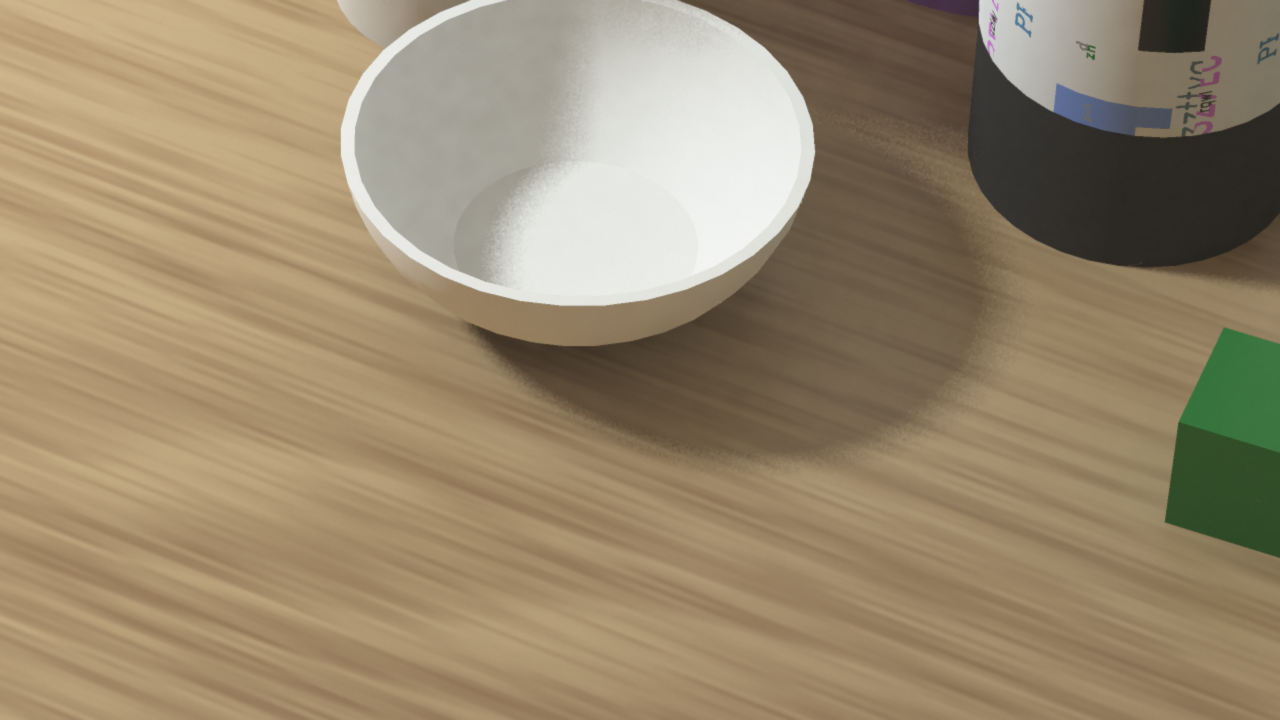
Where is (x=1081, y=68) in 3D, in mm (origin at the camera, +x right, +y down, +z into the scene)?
(97, -64, 1126)

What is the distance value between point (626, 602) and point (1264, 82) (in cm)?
18.5

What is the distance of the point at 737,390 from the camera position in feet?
3.72

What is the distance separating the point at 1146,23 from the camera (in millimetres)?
1112

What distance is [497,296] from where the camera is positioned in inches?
43.35

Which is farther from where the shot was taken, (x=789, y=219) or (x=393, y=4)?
(x=393, y=4)

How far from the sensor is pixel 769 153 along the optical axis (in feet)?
3.79

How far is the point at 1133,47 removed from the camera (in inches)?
43.98

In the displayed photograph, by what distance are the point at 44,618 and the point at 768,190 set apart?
192mm

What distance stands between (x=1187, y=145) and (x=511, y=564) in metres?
0.18

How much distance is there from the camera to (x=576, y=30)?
1175mm

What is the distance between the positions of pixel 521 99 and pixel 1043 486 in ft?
0.52

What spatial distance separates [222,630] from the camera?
1.08m

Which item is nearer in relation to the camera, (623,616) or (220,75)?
(623,616)

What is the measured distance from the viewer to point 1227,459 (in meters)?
1.09

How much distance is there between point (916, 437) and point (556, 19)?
13.3cm

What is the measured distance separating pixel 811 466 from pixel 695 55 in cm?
10.9

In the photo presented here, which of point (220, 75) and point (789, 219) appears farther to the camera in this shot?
point (220, 75)

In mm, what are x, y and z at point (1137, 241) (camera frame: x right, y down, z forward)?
(112, -27, 1157)

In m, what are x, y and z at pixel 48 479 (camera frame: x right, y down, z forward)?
(-0.127, 0.026, 1.109)

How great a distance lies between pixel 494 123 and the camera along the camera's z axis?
3.855ft
